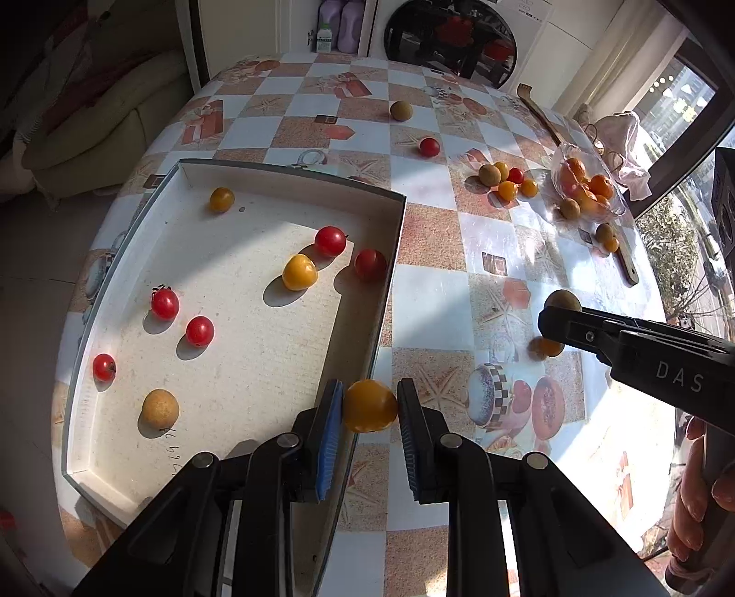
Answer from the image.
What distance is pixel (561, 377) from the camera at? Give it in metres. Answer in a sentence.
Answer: I'd estimate 0.208 m.
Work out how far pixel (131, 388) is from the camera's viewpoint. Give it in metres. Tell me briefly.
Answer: Maybe 0.152 m.
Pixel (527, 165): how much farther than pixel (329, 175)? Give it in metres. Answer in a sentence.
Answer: My estimate is 0.106 m.
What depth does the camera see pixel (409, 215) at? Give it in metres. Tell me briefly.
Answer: Roughly 0.238 m.
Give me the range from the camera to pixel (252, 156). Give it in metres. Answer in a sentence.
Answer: The camera is 0.242 m from pixel (252, 156).
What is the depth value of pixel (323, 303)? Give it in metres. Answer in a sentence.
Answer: It's about 0.197 m away.
